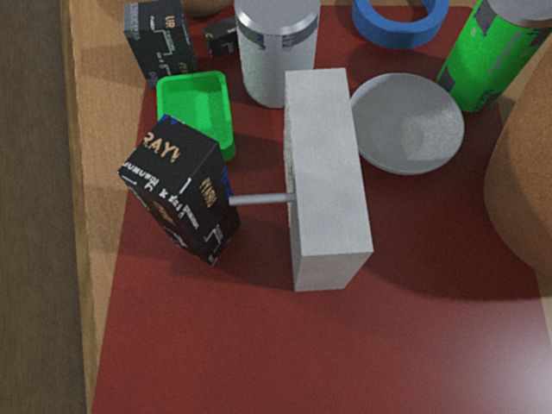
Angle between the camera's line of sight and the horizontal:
68°
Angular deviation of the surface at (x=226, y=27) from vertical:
90°
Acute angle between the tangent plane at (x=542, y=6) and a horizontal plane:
0°
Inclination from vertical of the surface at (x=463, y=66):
0°
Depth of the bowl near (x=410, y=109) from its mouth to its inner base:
2.7 cm
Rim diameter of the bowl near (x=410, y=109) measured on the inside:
11.1 cm
